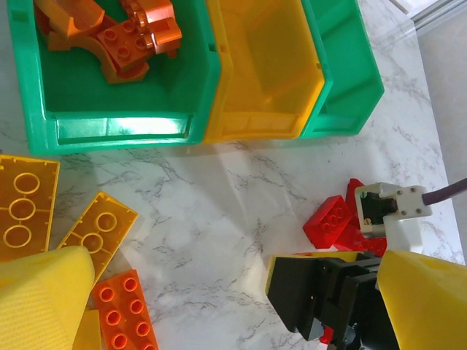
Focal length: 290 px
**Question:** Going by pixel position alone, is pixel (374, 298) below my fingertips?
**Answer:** Yep

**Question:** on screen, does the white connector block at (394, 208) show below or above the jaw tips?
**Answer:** Above

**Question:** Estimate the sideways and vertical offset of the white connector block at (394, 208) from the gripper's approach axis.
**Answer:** 110 millimeters right, 45 millimeters down

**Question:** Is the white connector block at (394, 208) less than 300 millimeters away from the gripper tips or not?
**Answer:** Yep

